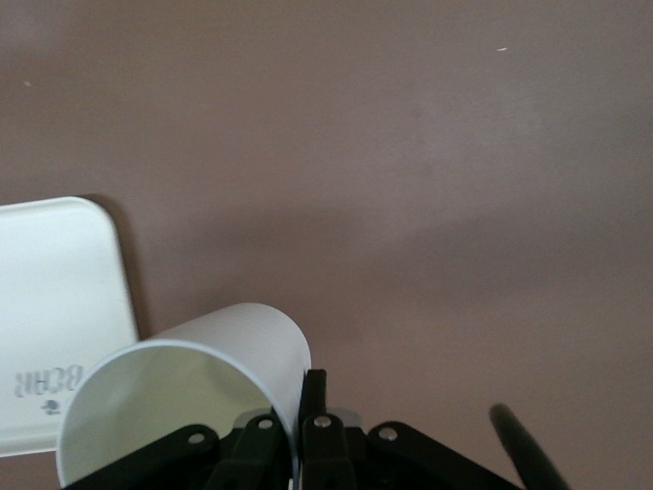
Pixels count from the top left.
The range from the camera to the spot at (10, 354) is 35.0 cm.
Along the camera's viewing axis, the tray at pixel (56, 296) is 34.2 cm out.
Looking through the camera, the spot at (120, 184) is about 32.9 cm away.
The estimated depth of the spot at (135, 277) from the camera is 33.9 cm.
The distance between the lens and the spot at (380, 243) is 32.8 cm.
